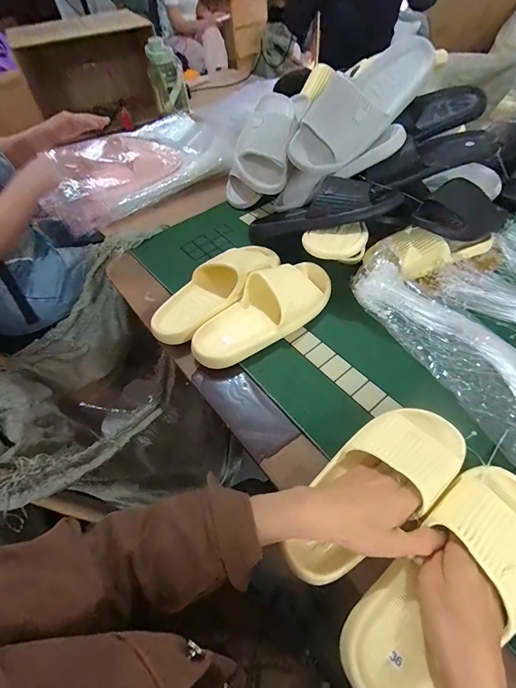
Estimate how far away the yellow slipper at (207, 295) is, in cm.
54.6
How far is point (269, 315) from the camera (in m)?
0.49
